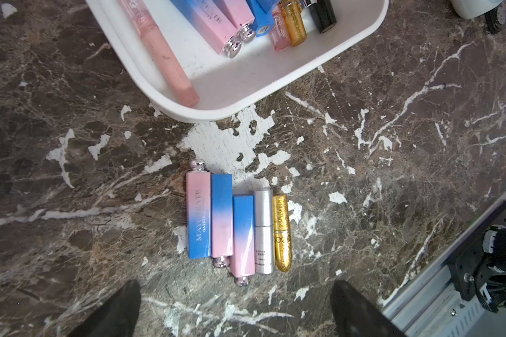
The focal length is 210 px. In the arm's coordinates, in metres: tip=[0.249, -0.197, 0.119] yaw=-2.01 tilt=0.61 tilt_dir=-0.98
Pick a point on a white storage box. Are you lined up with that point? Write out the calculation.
White storage box: at (231, 82)
Going straight down, the gripper lands at: (200, 239)
Gap right in the image: about 0.032 m
Gap up in the image: about 0.138 m
Image right, in the arm's axes = (cos(yaw), sin(yaw)) = (cos(-2.01), sin(-2.01)) = (-0.425, -0.905)
Image up, in the arm's axes = (-sin(yaw), cos(yaw)) = (0.905, -0.425)
Move = gap right * image right + gap up * image up = 0.032 * (-0.425, -0.905) + 0.138 * (0.905, -0.425) = (0.111, -0.088) m
New position = tip + move = (0.249, -0.197) + (0.111, -0.088) = (0.360, -0.285) m
Length of the move = sqrt(0.111^2 + (-0.088)^2) = 0.142 m
Lined up (within 0.02 m)? 0.142 >= 0.02, so no
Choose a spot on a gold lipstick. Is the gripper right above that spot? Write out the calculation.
Gold lipstick: at (283, 251)
Going straight down, the gripper lands at: (200, 239)
Gap right in the image: about 0.083 m
Gap up in the image: about -0.019 m
Image right, in the arm's axes = (cos(yaw), sin(yaw)) = (cos(-2.01), sin(-2.01)) = (-0.425, -0.905)
Image up, in the arm's axes = (-sin(yaw), cos(yaw)) = (0.905, -0.425)
Move = gap right * image right + gap up * image up = 0.083 * (-0.425, -0.905) + (-0.019) * (0.905, -0.425) = (-0.052, -0.067) m
New position = tip + move = (0.249, -0.197) + (-0.052, -0.067) = (0.197, -0.264) m
Length of the move = sqrt((-0.052)^2 + (-0.067)^2) = 0.085 m
Lined up (within 0.02 m)? 0.085 >= 0.02, so no
